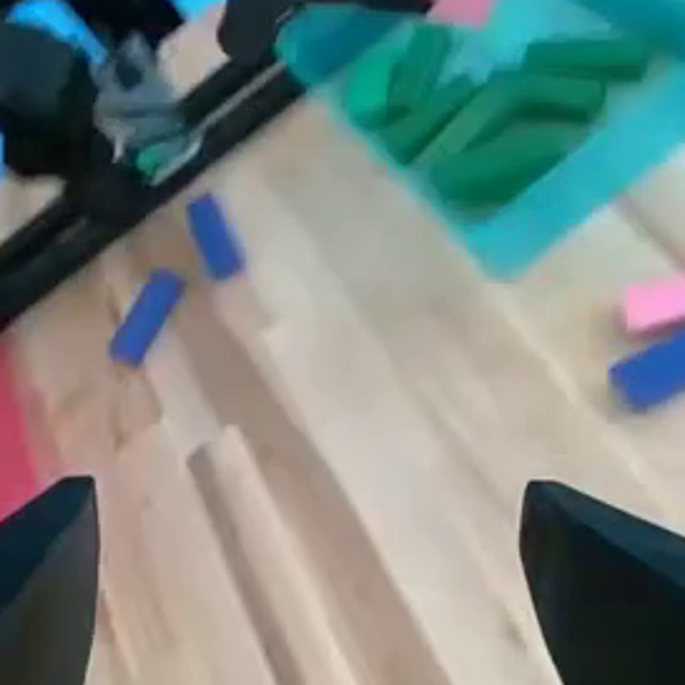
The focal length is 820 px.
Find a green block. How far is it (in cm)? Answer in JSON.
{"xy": [593, 56], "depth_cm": 51.0}
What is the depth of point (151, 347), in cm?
60.9
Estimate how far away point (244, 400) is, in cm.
54.8
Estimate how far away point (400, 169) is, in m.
0.55
